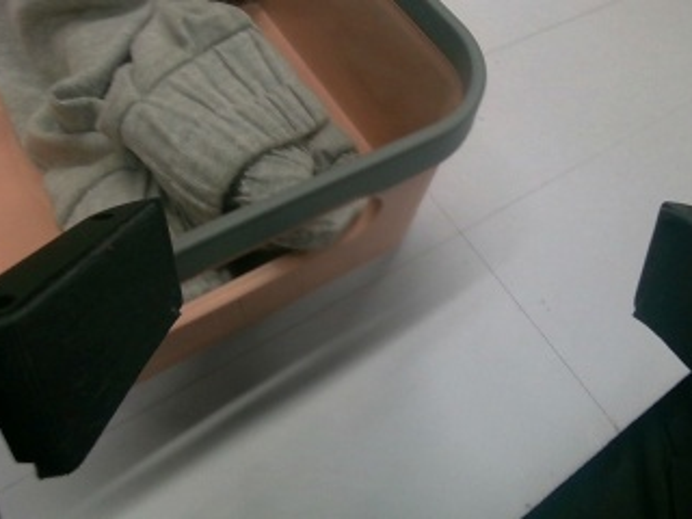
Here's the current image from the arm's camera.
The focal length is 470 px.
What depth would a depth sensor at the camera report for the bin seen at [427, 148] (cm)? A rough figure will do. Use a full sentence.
The bin seen at [427, 148] sits 13 centimeters from the camera.
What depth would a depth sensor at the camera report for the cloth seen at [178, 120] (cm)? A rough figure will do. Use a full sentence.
The cloth seen at [178, 120] sits 14 centimeters from the camera.
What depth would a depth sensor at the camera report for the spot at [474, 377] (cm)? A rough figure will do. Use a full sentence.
The spot at [474, 377] sits 19 centimeters from the camera.
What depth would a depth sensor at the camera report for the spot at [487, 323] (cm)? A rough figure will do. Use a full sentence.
The spot at [487, 323] sits 20 centimeters from the camera.
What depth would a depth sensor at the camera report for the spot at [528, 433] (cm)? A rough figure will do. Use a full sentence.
The spot at [528, 433] sits 18 centimeters from the camera.
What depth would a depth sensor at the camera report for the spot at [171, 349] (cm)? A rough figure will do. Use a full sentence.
The spot at [171, 349] sits 17 centimeters from the camera.
